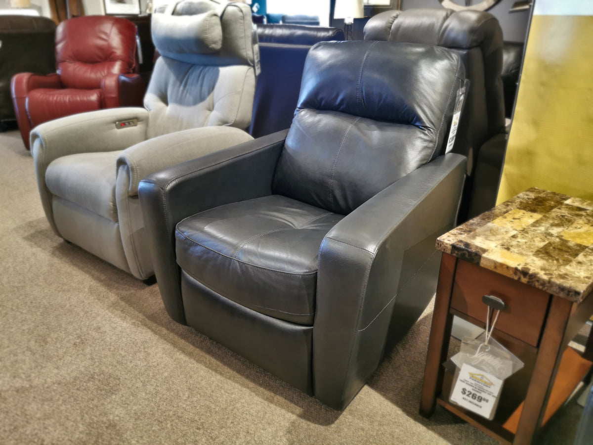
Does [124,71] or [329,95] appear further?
[124,71]

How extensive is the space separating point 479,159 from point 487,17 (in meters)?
0.55

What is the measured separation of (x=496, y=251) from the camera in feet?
3.16

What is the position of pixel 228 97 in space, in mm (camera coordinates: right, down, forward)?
(-318, -581, 2041)

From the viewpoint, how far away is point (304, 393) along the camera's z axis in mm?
1331

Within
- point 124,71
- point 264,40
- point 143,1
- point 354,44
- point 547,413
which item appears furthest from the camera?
point 143,1

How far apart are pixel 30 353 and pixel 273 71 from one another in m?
1.68

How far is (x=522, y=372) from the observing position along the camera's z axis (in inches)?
50.9

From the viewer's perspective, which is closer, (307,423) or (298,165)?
(307,423)

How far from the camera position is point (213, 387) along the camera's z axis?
135 centimetres

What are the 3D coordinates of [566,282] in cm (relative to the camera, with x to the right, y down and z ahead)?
(52, 12, 85)

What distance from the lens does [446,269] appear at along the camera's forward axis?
3.43ft

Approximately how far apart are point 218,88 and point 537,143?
139 cm

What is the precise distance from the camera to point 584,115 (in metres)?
1.25

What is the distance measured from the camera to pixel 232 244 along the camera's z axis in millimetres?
1248

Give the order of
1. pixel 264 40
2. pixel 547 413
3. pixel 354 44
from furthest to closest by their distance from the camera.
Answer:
1. pixel 264 40
2. pixel 354 44
3. pixel 547 413

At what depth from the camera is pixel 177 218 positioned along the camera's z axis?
1.40m

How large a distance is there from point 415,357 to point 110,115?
1736 mm

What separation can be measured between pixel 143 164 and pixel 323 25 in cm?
327

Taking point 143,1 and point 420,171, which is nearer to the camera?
point 420,171

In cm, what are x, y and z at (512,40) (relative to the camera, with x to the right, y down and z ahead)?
(133, -112, 272)

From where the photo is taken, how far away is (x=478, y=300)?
40.4 inches

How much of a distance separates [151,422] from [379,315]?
70 cm
